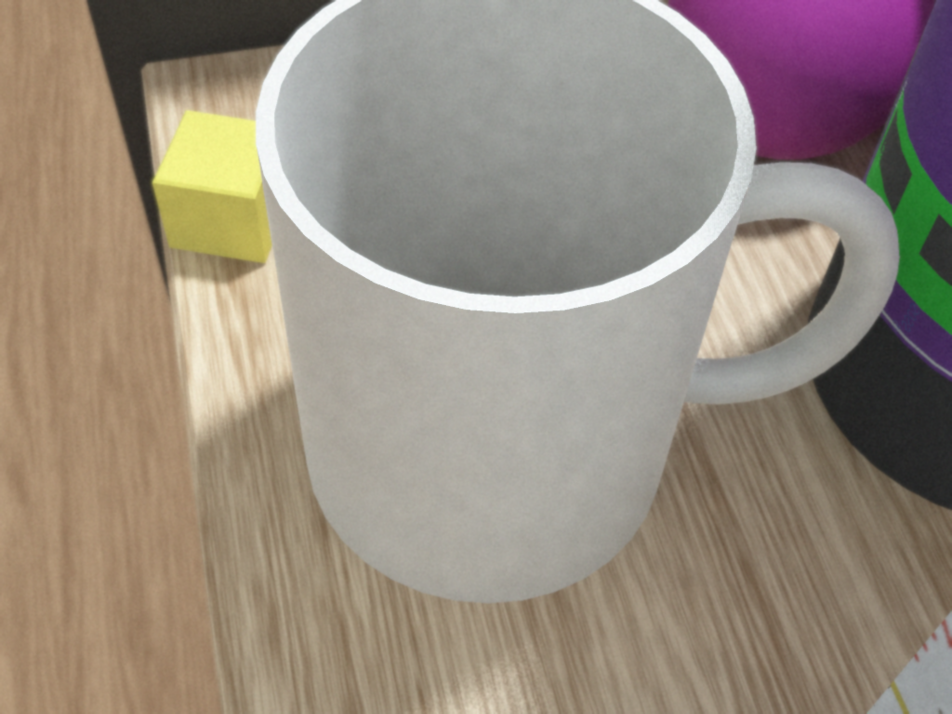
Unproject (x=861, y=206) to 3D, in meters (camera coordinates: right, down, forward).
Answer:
(0.068, -0.027, 0.219)

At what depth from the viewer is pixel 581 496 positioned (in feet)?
0.765

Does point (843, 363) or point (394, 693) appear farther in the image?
point (843, 363)

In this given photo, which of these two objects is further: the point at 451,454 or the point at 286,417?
the point at 286,417

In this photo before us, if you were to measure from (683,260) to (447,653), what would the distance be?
109mm

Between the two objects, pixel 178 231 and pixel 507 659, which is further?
pixel 178 231

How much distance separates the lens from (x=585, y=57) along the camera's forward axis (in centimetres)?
23.9

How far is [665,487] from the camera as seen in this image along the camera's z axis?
0.923 feet

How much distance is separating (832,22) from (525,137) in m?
0.085

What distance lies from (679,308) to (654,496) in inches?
3.60

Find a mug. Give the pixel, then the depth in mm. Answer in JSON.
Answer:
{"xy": [522, 203], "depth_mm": 277}

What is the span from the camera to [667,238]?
25.2 centimetres

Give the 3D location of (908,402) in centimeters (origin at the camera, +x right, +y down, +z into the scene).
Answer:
(9.3, 1.0, 26.5)

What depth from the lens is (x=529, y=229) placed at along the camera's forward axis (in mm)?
284

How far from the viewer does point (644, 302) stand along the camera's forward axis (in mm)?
188

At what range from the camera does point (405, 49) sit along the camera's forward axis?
0.237 metres

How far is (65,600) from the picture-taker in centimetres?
101.6

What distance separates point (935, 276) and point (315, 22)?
127mm
